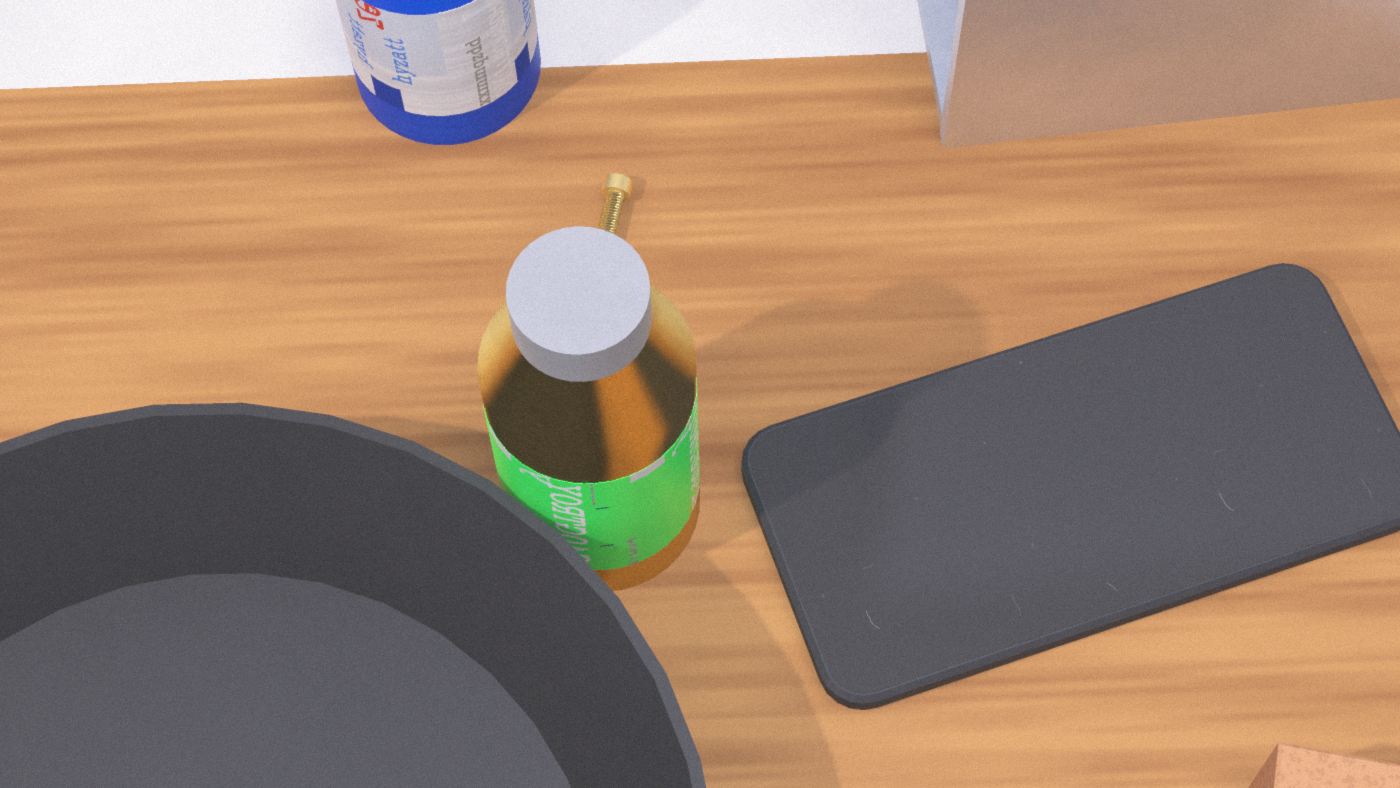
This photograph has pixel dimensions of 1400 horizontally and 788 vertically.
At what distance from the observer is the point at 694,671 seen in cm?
60.1

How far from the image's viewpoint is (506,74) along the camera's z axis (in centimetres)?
64.7

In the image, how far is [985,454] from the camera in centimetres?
61.5

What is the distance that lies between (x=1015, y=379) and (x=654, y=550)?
103mm

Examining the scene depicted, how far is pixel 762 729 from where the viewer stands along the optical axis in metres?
0.594

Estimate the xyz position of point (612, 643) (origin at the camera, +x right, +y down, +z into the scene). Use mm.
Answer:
(-20, 56, 562)

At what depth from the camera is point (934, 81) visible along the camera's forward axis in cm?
66.7

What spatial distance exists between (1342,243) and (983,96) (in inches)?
4.01

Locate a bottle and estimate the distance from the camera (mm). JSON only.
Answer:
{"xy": [595, 403], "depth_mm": 528}

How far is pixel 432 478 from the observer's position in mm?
577

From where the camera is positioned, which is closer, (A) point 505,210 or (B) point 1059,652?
(B) point 1059,652

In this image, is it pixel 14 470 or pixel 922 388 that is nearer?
pixel 14 470

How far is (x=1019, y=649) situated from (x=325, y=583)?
0.169 m

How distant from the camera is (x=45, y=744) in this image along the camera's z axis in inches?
23.24

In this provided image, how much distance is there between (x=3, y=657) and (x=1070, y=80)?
30.2cm

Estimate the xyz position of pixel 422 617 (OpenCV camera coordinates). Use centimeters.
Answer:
(-6.7, 5.4, 60.1)

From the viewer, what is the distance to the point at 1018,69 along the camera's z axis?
2.068ft

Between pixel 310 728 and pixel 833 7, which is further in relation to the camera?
pixel 833 7
